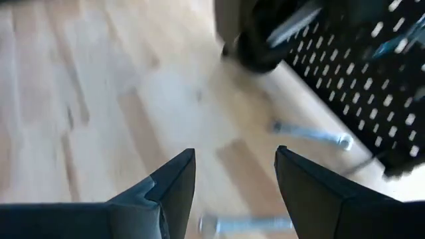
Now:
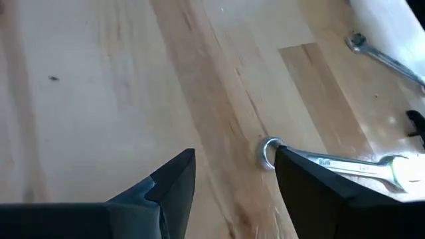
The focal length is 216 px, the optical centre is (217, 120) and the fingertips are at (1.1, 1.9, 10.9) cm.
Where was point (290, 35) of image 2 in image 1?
[219, 135]
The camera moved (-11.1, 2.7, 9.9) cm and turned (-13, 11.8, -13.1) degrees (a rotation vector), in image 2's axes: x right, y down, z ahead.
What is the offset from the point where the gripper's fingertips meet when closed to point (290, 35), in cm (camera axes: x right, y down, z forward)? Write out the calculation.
Same point in image 1: (219, 135)
Lens distortion: small
With the camera's turn undone = (219, 135) rotated by (13, -11.8, 13.1) degrees = (176, 81)
Shift in x = 176 - 290 = -114 px
Pixels from centre = 176 - 217 = -41 px
Depth = (focal length * move right - pixels from centre * move ahead) / shift = (216 * (-11.1) - (-41) * 9.9) / (-114) = (-2397.6 - (-405.9)) / (-114) = -1991.7 / (-114) = 17.5 cm
Right of the camera = (x - centre x) * depth / focal length = (290 - 217) * 17.5 / 216 = 5.9 cm
Down from the camera = (y - centre y) * depth / focal length = (35 - 120) * 17.5 / 216 = -6.9 cm
From the fingertips = (right, down, depth) - fingertips = (5.9, -6.9, 17.5) - (1.1, 1.9, 10.9) = (4.8, -8.8, 6.6) cm
Between the fingers? no
